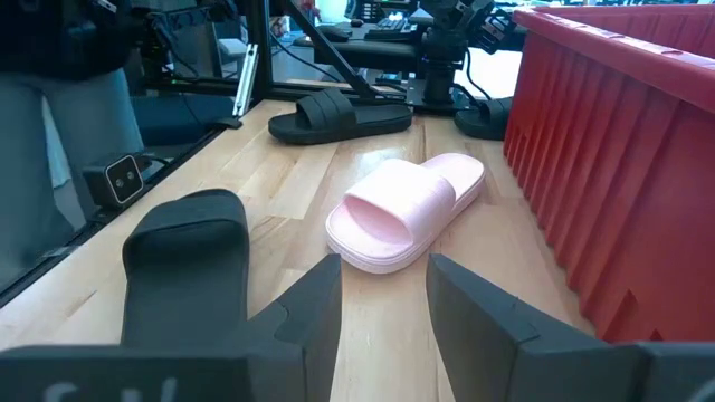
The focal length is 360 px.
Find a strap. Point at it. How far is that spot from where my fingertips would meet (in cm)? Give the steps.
Where the fingertips would meet: pixel (389, 265), depth ≈ 10.9 cm
Strap: pixel (403, 189), depth ≈ 35.1 cm
Ahead = object depth − fingertip depth = 35.1 − 10.9 = 24.2 cm
Right of the fingertips ≈ 3.7 cm
Down from the fingertips ≈ -3.2 cm
Total distance = √(ahead² + right² + down²) = √(24.2² + 3.7² + (-3.2)²) = 24.7 cm
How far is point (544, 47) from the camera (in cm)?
38.9
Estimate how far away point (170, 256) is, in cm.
27.9
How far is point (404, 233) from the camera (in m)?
0.333
